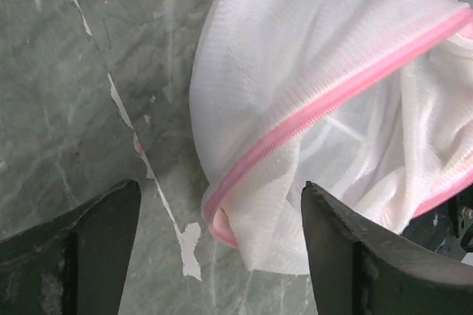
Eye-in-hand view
<question>Relative to the gripper, how far over to the left or right is the laundry bag at (351,69), in m? Return JSON. Use signs: + is right.</question>
<answer>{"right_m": 0.047}</answer>
<question>How far is it, along the gripper's heading, from the fingertips to the laundry bag at (351,69), in m? Return JSON.</question>
<answer>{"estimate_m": 0.026}</answer>
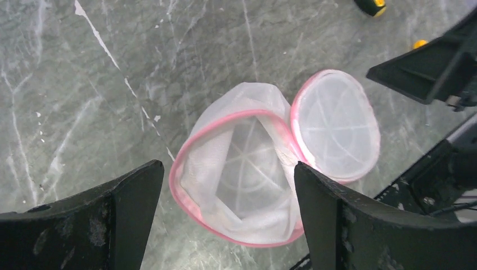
<question>Relative to the gripper, how far over to the left or right is the laundry bag at (241,154), in m? Return JSON. Use signs: + is right.</question>
<answer>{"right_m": 0.009}</answer>
<question>How far is it, along the gripper's heading, from the fingertips to the laundry bag at (241,154), in m? Return JSON.</question>
<answer>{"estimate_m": 0.102}</answer>
